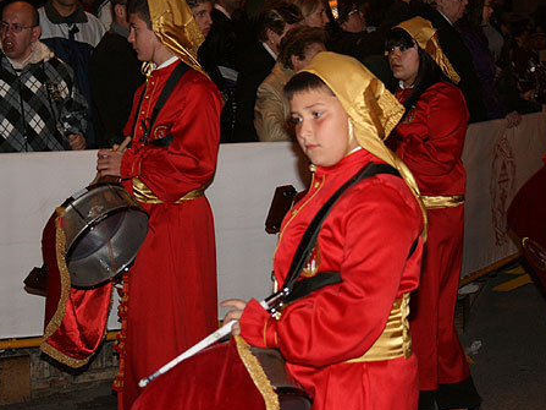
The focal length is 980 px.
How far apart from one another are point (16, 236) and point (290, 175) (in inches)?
78.1

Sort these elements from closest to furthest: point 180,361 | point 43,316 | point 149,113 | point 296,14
point 180,361
point 149,113
point 43,316
point 296,14

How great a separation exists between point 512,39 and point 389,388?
12147mm

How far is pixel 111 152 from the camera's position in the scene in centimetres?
531

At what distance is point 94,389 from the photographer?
6.85 m

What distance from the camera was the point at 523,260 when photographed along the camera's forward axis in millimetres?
10275

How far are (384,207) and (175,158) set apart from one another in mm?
2154

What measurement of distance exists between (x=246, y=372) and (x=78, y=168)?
3.65m

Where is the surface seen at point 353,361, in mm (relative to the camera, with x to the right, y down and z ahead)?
(277, 538, 3377)

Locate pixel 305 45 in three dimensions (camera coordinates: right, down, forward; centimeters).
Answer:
(23, -112, 687)

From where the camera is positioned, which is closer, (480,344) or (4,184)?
(4,184)

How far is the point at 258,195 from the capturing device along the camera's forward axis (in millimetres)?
6918

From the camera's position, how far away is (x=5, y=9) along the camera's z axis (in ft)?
21.6

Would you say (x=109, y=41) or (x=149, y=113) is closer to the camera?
(x=149, y=113)

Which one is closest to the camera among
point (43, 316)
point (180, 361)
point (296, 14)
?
point (180, 361)

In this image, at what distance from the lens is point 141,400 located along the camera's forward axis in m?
3.01

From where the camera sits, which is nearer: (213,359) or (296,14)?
(213,359)

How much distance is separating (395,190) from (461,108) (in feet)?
9.50

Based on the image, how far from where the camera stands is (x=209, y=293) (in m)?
5.60

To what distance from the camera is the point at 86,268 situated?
5.09 metres

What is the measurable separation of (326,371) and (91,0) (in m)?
7.85

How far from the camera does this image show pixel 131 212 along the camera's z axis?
5.04 metres

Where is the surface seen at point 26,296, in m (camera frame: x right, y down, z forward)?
(-1.63, 0.61, 6.42)
